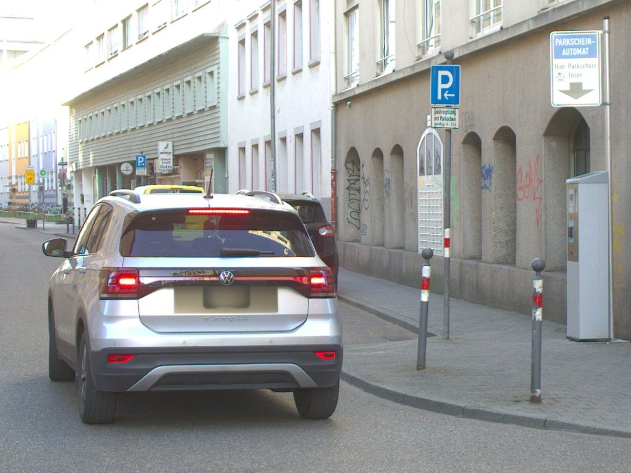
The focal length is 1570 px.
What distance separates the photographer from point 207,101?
52222mm

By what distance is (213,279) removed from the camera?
32.7ft

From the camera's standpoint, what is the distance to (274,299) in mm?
10053

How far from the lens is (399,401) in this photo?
12.0 m

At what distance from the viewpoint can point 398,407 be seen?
11.6m

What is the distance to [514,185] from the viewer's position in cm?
2098

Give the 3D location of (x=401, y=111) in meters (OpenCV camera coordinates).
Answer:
(1.52, -2.18, 27.67)

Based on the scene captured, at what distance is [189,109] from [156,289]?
46.2m

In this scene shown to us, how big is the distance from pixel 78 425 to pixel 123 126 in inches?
2347

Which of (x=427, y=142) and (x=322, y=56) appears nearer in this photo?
(x=427, y=142)

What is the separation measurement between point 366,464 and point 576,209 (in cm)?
1051

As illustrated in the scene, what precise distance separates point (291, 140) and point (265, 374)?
3046cm

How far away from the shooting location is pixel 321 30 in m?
36.1

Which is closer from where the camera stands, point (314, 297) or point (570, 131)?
point (314, 297)

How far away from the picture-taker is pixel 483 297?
864 inches

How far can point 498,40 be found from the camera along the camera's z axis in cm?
2082

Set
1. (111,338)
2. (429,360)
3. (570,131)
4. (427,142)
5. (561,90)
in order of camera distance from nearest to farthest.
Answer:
1. (111,338)
2. (429,360)
3. (561,90)
4. (570,131)
5. (427,142)

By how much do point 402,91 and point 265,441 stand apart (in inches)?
728

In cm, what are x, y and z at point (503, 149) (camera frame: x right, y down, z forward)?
(253, -116, 2109)

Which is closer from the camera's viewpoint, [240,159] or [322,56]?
[322,56]

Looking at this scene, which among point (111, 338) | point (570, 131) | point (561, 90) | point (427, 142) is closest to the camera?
point (111, 338)

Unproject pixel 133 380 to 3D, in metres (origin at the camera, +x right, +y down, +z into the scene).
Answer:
(-1.13, 0.90, 9.86)

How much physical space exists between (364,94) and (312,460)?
74.8 ft
